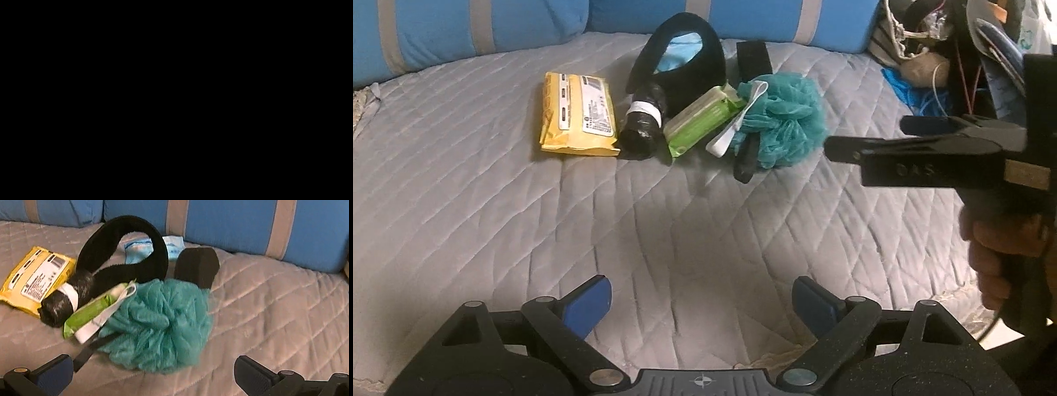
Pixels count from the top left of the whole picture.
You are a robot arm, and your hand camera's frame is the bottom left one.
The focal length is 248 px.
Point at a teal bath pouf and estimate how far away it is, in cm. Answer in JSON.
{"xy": [158, 329], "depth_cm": 24.6}
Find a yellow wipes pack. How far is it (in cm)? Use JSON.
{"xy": [36, 280], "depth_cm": 36.0}
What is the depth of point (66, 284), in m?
0.35
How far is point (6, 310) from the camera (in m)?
0.35
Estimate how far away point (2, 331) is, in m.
0.32
